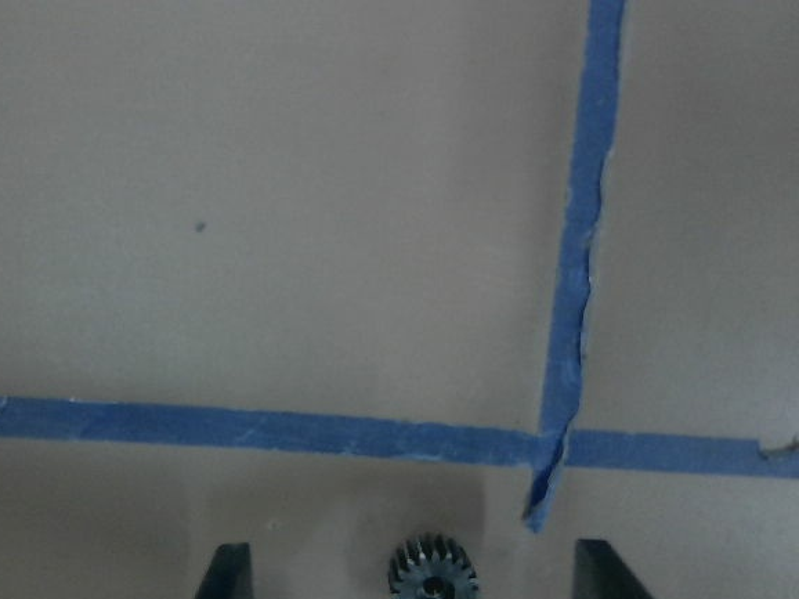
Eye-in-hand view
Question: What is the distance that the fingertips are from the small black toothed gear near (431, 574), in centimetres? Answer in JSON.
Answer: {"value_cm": 0.6}

